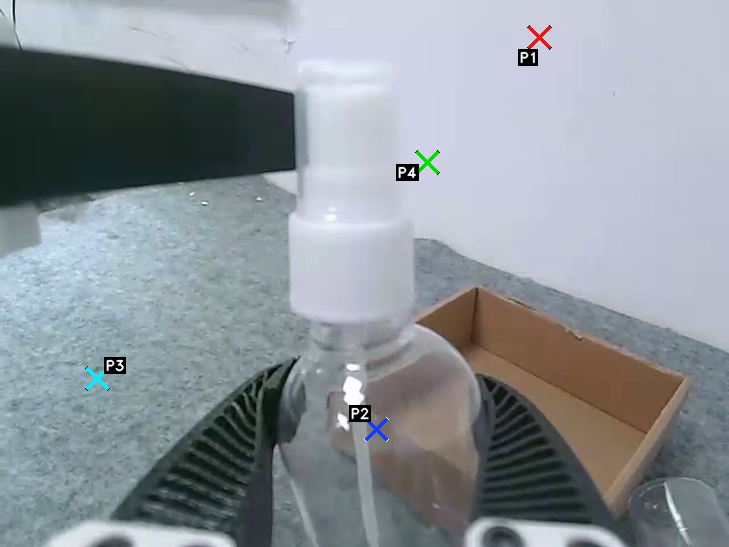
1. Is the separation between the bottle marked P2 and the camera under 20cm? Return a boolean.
true
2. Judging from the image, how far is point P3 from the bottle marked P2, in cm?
around 31cm
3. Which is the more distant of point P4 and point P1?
point P4
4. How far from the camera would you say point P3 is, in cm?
around 35cm
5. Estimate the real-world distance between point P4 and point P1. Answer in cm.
around 16cm
